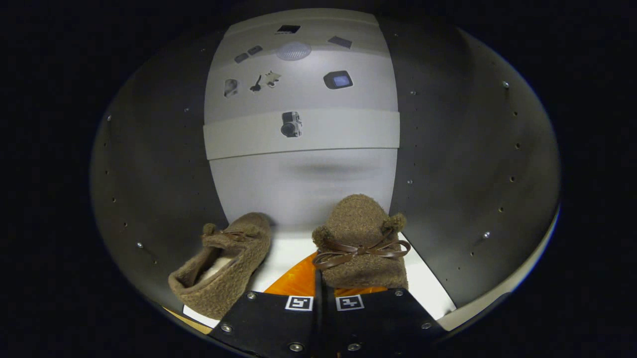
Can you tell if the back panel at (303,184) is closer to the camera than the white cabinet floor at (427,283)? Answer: no
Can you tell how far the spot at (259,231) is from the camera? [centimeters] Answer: Depth: 20.8 cm.
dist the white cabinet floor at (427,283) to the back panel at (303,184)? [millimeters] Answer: approx 258 mm
